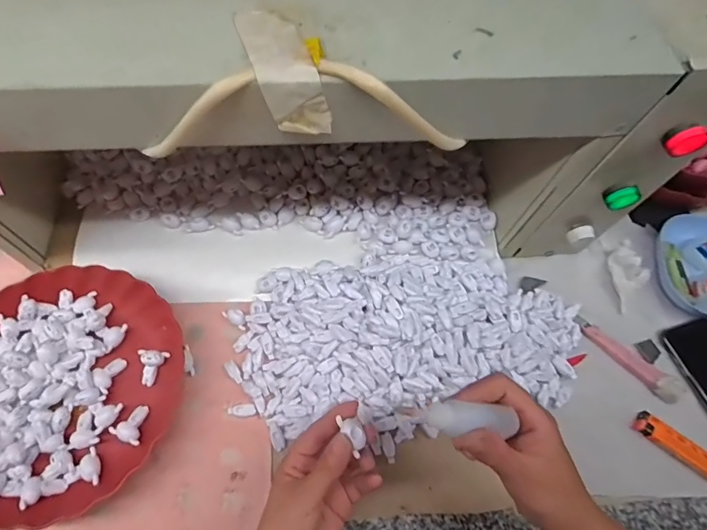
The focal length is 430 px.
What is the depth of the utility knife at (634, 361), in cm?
47.0
